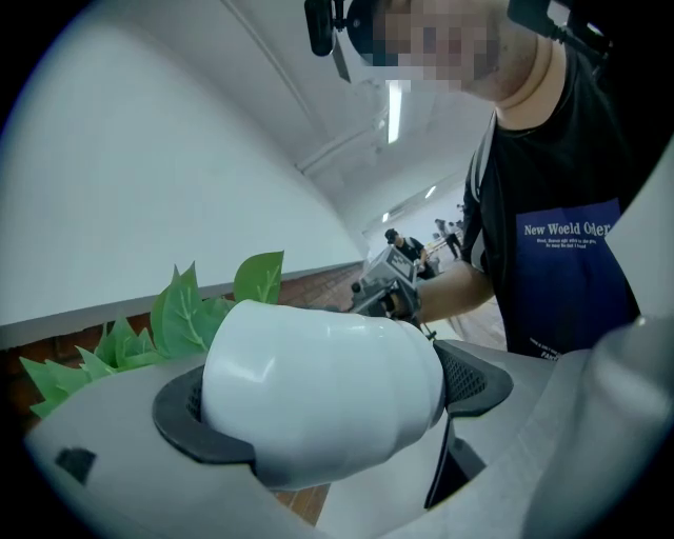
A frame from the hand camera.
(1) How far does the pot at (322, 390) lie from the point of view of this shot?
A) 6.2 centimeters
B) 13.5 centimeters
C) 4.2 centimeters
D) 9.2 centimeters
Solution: A
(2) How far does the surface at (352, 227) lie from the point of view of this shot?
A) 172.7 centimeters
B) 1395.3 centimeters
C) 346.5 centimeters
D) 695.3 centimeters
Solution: C
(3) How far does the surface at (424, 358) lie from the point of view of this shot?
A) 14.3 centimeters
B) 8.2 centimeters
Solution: B
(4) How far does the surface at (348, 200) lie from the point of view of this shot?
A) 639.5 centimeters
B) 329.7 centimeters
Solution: B
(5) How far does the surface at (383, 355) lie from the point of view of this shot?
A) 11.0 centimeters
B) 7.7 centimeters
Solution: B
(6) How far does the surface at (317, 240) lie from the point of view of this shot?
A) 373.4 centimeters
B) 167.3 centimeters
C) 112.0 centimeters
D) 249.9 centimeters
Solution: C
